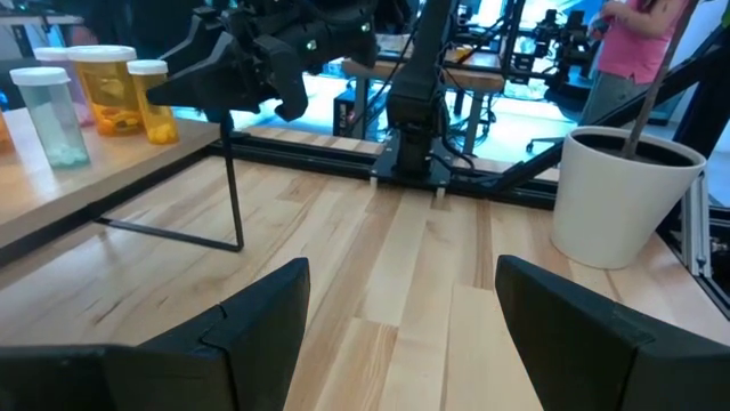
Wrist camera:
Input: Up-down offset from the TCP line to the white cap at (82,53), per the wrist camera, in cm? Digits only. Count down as positive.
Output: -7.2
Input: how much do we shift the wrist sideways to center the fingers on the white cap at (82,53)
(in cm) Digits only. Use signs: + is right.
Output: -23.1
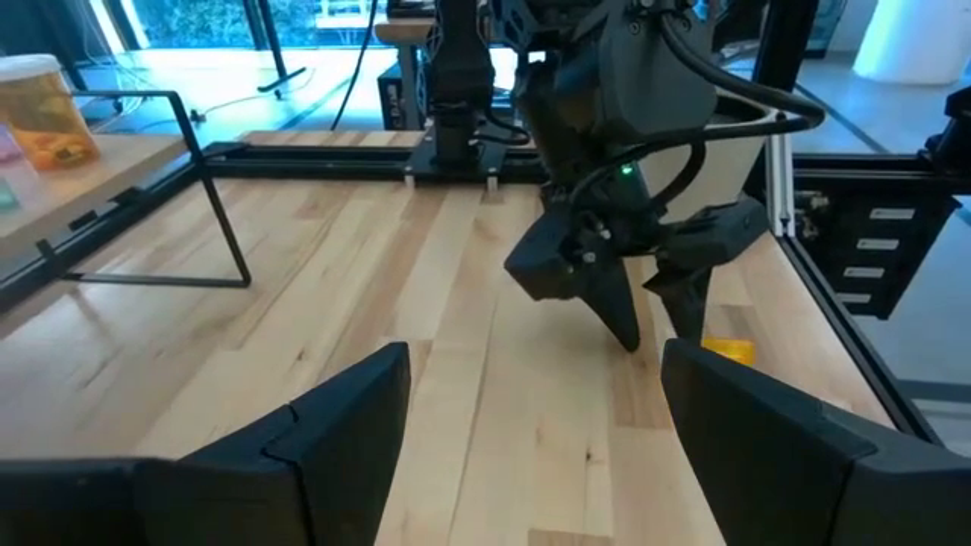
Input: Up-down offset from the TCP line to the white cap, per the wrist camera, in cm? Digits only. Count down as positive.
Output: -7.5
Input: how much do we shift the wrist sideways to center the fingers on the white cap
(in cm) Digits only. Count right as positive.
Output: -31.1
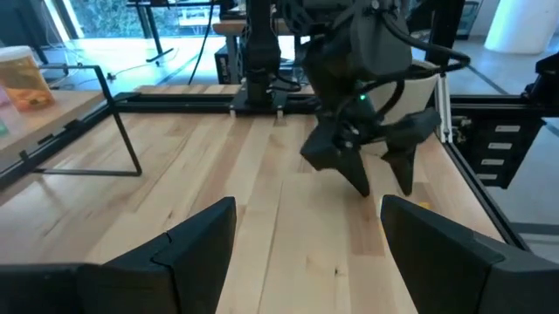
Input: Up-down offset from the TCP line to the white cap, per the wrist camera, in cm? Digits only. Positive means down.
Output: -6.1
Input: how much do we shift the wrist sideways to center the fingers on the white cap
(in cm) Digits only. Positive means right.
Output: -31.7
